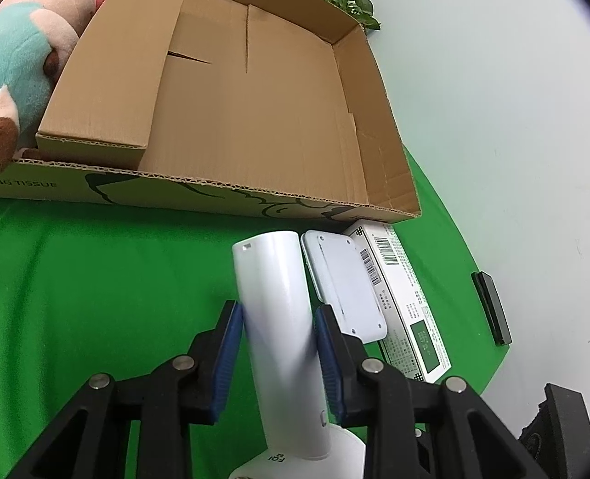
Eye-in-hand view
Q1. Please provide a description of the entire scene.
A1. A black gripper holds a glossy white cylindrical object above a surface covered in bright green. An open cardboard box stands behind it, with part of a plush item visible at the left. A flat white object, a narrow white box with printed labels and a small black bar lie to the right.

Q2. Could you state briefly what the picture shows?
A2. The picture shows a robotic or hand-held gripper grasping a white cylindrical object over a green surface, near an open cardboard box.

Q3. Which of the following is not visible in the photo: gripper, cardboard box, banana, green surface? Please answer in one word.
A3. Banana

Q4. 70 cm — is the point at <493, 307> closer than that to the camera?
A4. Yes

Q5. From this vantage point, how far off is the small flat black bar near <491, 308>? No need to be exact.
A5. 46 cm

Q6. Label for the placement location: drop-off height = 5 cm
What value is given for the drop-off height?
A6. 5 cm

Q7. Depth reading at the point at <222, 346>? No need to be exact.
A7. 9 cm

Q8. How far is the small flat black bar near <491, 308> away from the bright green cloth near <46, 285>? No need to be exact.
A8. 65 cm

